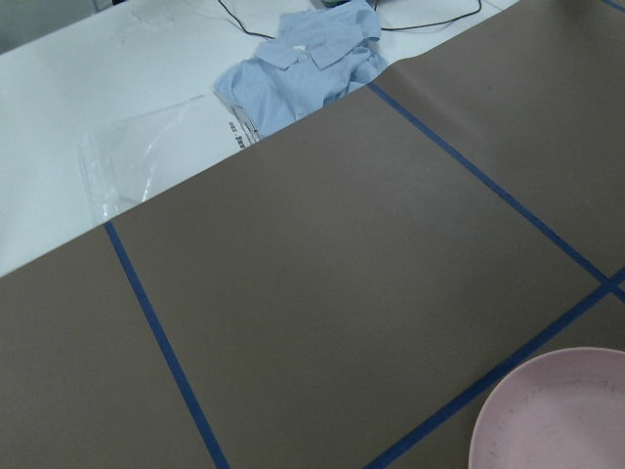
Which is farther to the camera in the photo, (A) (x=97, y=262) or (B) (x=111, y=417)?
(A) (x=97, y=262)

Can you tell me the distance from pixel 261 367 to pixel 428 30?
2.293ft

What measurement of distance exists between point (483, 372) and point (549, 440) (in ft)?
0.240

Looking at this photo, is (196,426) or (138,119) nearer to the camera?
(196,426)

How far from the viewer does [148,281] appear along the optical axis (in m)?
0.505

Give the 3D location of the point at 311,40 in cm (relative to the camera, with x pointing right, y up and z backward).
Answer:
(-0.3, 35.1, -81.0)

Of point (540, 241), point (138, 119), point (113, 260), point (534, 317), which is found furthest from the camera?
point (138, 119)

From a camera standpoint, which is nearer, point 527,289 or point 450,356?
point 450,356

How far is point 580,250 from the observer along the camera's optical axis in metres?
0.478

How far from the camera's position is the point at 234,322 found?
469mm

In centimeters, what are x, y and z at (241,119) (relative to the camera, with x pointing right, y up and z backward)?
(-11.9, 19.7, -76.1)

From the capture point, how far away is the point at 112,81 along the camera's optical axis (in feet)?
2.782

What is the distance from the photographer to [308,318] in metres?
0.465

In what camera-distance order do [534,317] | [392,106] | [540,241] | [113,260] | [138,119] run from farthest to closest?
[138,119]
[392,106]
[113,260]
[540,241]
[534,317]

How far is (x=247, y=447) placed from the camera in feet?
1.328

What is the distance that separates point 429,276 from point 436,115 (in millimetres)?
239

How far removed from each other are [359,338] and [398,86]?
37.1 centimetres

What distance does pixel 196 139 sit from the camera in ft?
2.446

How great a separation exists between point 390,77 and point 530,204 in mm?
270

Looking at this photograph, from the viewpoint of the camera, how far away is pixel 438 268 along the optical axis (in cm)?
48.2

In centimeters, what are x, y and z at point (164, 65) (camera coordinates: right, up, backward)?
(-28.1, 32.4, -86.0)

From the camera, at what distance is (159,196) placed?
56.8 cm

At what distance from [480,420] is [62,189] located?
0.666 m
